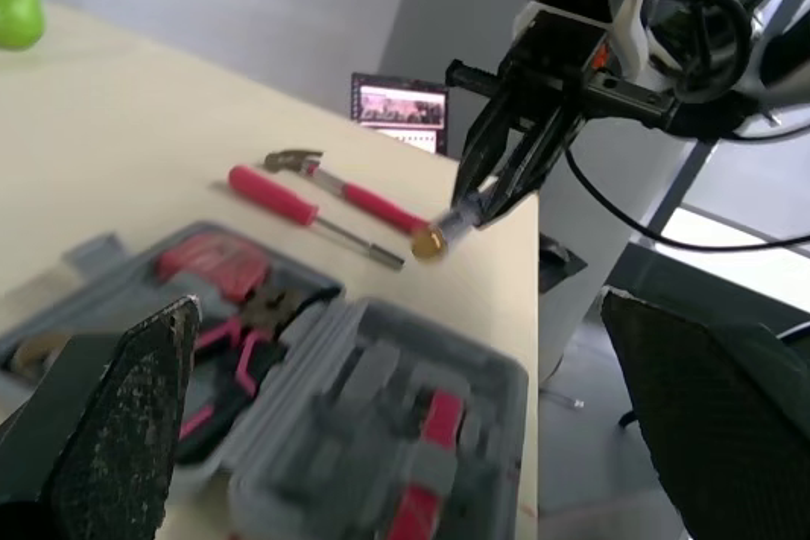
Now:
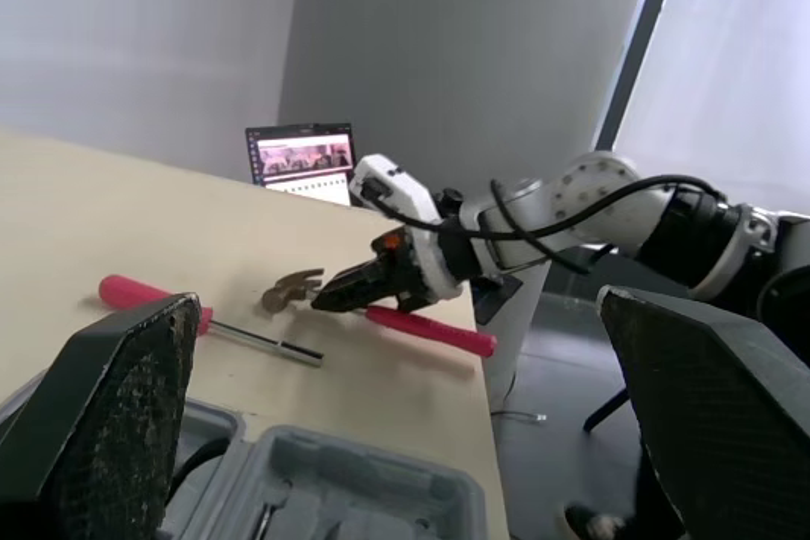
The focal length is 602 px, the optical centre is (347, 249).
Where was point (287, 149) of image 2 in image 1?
[386, 99]
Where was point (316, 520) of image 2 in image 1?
[395, 363]
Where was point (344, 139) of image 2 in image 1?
[440, 99]
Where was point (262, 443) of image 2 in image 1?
[358, 305]
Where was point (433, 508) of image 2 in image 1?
[485, 382]
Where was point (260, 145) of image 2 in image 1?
[363, 90]
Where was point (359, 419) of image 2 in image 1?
[430, 316]
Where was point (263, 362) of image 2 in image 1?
[356, 257]
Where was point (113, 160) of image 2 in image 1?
[233, 80]
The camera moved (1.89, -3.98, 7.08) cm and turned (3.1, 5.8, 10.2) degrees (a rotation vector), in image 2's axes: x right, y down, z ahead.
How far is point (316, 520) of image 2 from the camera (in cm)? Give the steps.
Match in image 1: (395, 363)
Lens distortion: small
Without the rotation = (395, 363) rotated by (-3.1, -5.8, -10.2) degrees = (357, 391)
Shift in y = 391 - 520 = -129 px
Pixels from centre = 391 - 249 = 142 px
Depth = (focal length * move down - pixels from centre * move ahead) / shift = (602 * (-3.98) - 142 * 7.08) / (-129) = (-2395.96 - 1005.36) / (-129) = -3401.32 / (-129) = 26.4 cm
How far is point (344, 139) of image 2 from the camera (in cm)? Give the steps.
Match in image 1: (440, 99)
Lens distortion: small
Without the rotation = (440, 99) rotated by (-3.1, -5.8, -10.2) degrees = (353, 126)
Shift in y = 126 - 139 = -13 px
Pixels from centre = 126 - 249 = -123 px
Depth = (focal length * move down - pixels from centre * move ahead) / shift = (602 * (-3.98) - (-123) * 7.08) / (-13) = (-2395.96 - (-870.84)) / (-13) = -1525.12 / (-13) = 117.3 cm
